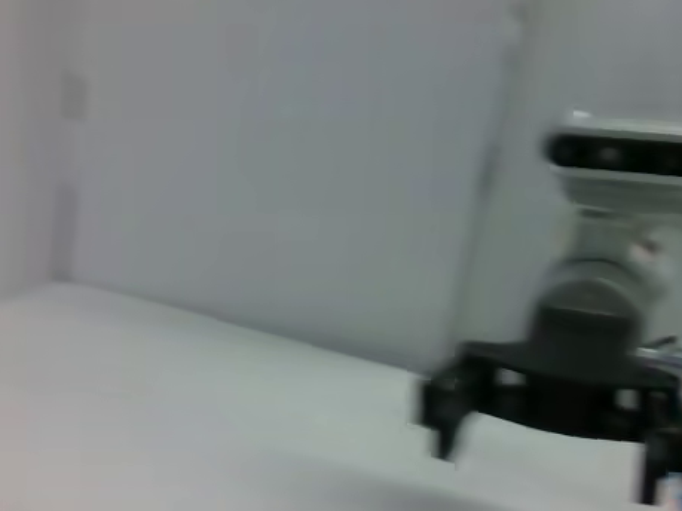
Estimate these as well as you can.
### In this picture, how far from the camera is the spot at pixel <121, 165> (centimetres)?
88.7 cm

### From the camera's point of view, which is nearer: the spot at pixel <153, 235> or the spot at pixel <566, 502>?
the spot at pixel <566, 502>

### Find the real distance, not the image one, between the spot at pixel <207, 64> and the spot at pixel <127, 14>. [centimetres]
8.9 cm

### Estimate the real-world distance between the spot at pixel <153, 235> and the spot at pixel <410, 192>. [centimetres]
25.7 cm

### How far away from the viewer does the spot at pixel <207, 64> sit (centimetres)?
86.1 cm

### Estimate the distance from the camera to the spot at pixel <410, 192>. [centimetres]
86.4 cm

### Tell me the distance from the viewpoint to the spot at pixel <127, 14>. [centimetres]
86.0 cm

